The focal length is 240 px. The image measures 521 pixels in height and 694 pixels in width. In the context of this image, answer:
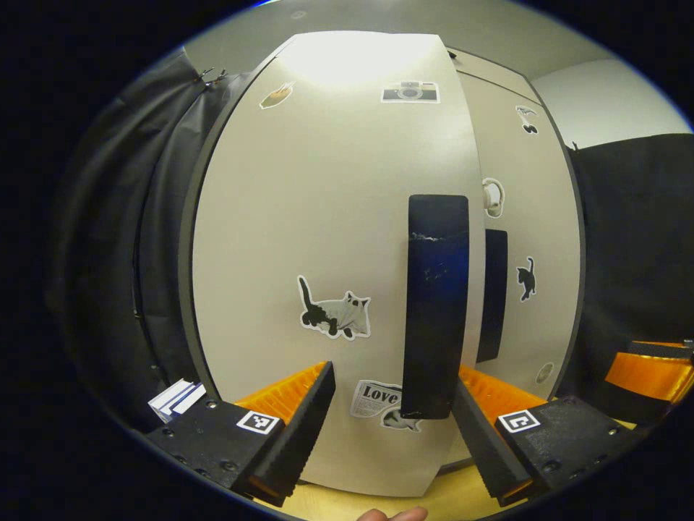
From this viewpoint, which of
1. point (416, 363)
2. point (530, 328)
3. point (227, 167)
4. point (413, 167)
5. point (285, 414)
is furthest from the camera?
point (530, 328)

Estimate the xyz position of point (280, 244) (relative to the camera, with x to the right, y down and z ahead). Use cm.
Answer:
(-4.8, -1.3, 16.3)

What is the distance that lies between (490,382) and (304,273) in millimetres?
141

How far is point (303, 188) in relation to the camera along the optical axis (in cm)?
16.1

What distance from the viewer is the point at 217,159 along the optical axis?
188mm

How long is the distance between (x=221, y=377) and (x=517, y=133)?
1.683 ft

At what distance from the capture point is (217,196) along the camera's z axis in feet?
0.60

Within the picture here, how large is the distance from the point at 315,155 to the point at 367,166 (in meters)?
0.04

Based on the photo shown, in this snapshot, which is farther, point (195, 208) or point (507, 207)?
point (507, 207)

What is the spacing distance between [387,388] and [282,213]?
163 mm

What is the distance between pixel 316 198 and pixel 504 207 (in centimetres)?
22.1

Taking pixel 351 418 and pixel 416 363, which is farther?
pixel 351 418

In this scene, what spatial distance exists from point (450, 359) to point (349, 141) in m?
0.18

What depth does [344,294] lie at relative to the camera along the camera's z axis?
0.494 ft

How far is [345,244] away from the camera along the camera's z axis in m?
0.15

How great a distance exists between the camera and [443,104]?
13.7 centimetres

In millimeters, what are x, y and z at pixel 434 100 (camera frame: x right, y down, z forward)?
(64, -153, 139)

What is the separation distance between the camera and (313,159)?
0.16 metres

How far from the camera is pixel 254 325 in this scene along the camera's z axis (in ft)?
0.55

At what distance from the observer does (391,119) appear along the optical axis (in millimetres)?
148

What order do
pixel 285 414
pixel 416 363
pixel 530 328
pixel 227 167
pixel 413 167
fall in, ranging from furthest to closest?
pixel 530 328 → pixel 227 167 → pixel 413 167 → pixel 416 363 → pixel 285 414

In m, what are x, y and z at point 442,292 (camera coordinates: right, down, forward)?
(0.047, 0.018, 0.105)

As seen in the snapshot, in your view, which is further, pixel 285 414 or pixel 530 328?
pixel 530 328
